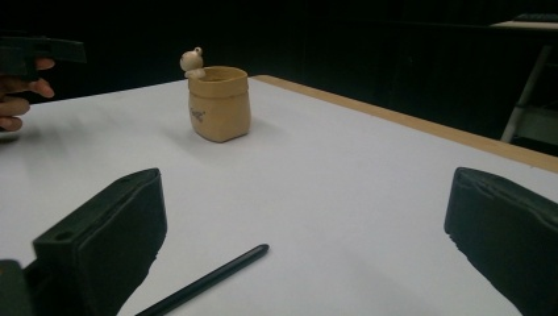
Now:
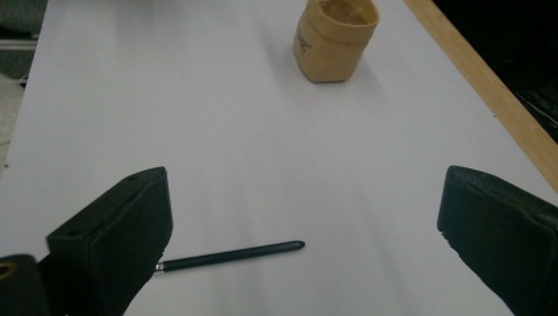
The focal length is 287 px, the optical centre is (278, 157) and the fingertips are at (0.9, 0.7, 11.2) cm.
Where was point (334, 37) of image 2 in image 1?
[219, 95]
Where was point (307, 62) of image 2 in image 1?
[207, 128]
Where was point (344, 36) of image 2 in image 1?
[225, 91]
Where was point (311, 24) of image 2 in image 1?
[196, 95]
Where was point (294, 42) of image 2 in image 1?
[191, 123]
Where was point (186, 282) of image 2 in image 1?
out of view
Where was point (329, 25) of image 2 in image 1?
[210, 87]
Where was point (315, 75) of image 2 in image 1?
[219, 135]
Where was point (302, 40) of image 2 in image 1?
[195, 113]
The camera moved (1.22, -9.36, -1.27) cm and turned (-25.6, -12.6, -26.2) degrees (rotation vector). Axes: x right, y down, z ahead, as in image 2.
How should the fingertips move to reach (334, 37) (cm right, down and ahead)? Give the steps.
Same point in image 1: (219, 95)
Lens distortion: small
Corrected for the turn = (219, 95) rotated by (25.6, 12.6, 26.2) degrees = (351, -70)
Parallax in y = -70 - 37 = -107 px
Pixels from centre = -70 - 157 = -227 px
Depth = (focal length * move down - pixels from centre * move ahead) / parallax = (287 * (-9.36) - (-227) * (-1.27)) / (-107) = (-2686.32 - 288.29) / (-107) = -2974.61 / (-107) = 27.8 cm
Right of the camera = (x - centre x) * depth / focal length = (334 - 278) * 27.8 / 287 = 5.4 cm
Down from the camera = (y - centre y) * depth / focal length = (37 - 157) * 27.8 / 287 = -11.6 cm
Offset = (right, down, depth) - fingertips = (5.4, -11.6, 27.8) - (0.9, 0.7, 11.2) = (4.5, -12.3, 16.6) cm
Between the fingers? no
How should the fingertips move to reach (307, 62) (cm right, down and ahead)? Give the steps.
Same point in image 1: (207, 128)
Lens distortion: small
Corrected for the turn = (207, 128) rotated by (25.6, 12.6, 26.2) degrees = (319, -31)
Parallax in y = -31 - 62 = -93 px
Pixels from centre = -31 - 157 = -188 px
Depth = (focal length * move down - pixels from centre * move ahead) / parallax = (287 * (-9.36) - (-188) * (-1.27)) / (-93) = (-2686.32 - 238.76) / (-93) = -2925.08 / (-93) = 31.5 cm
Right of the camera = (x - centre x) * depth / focal length = (307 - 278) * 31.5 / 287 = 3.2 cm
Down from the camera = (y - centre y) * depth / focal length = (62 - 157) * 31.5 / 287 = -10.4 cm
Offset = (right, down, depth) - fingertips = (3.2, -10.4, 31.5) - (0.9, 0.7, 11.2) = (2.3, -11.1, 20.3) cm
Between the fingers? no
